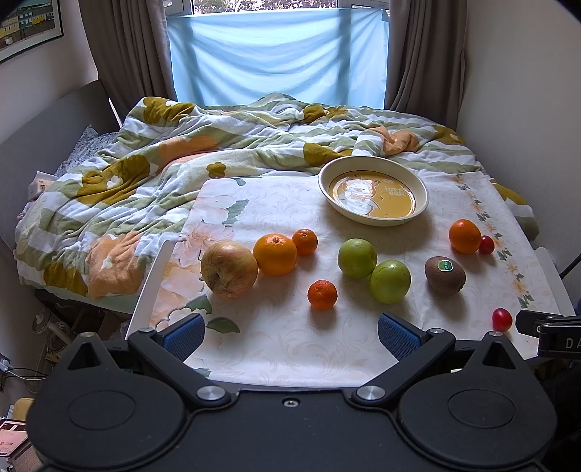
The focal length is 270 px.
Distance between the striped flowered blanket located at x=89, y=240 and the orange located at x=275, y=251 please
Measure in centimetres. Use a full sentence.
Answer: Between the striped flowered blanket located at x=89, y=240 and the orange located at x=275, y=251, the distance is 71.1 centimetres.
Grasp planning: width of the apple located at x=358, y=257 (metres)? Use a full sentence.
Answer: A grasp on the apple located at x=358, y=257 requires a jaw opening of about 0.050 metres.
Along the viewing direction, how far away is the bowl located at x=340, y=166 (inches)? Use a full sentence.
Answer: The camera sees the bowl located at x=340, y=166 at a depth of 19.6 inches.
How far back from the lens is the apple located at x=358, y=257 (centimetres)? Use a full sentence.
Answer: The apple located at x=358, y=257 lies at roughly 32.6 centimetres from the camera.
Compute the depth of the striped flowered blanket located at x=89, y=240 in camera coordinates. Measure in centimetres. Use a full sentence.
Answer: The distance from the camera to the striped flowered blanket located at x=89, y=240 is 68.5 centimetres.
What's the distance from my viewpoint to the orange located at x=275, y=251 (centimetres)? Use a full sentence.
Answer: Looking through the camera, the orange located at x=275, y=251 is about 33.6 centimetres away.
